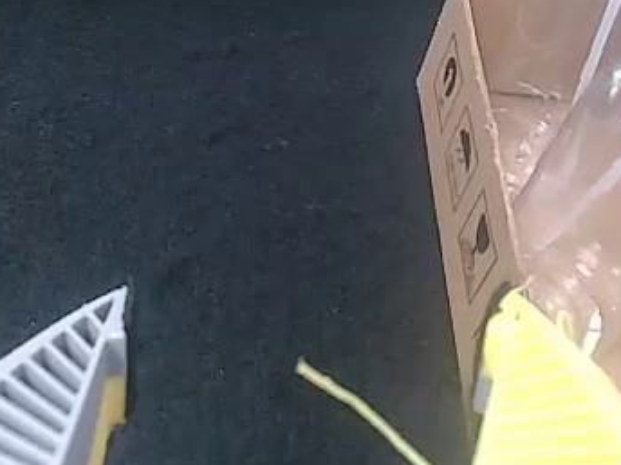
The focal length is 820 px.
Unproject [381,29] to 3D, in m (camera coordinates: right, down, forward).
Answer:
(0.027, -0.077, 0.310)

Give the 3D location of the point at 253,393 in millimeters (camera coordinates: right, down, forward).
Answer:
(-15, 43, 222)

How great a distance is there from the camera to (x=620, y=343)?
0.250 meters

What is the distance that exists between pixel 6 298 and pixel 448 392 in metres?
0.124

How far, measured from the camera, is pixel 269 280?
242mm

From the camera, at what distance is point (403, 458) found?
0.220 meters

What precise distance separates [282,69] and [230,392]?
0.403 ft

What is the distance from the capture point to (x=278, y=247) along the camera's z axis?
0.814ft

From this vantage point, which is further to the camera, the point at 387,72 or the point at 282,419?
the point at 387,72

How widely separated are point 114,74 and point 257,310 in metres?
0.101

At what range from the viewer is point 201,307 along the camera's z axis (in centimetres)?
23.3

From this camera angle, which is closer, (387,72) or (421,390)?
(421,390)

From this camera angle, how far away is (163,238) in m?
0.243

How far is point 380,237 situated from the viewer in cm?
25.6

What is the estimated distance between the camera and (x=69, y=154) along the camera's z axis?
0.254 m

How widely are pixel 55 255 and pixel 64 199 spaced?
0.020 metres

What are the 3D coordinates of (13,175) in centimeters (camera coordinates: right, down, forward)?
(-9.2, -1.7, 24.6)

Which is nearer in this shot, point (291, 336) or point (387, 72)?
point (291, 336)

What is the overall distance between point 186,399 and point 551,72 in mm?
158

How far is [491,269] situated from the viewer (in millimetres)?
218

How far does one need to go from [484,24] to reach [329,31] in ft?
0.204
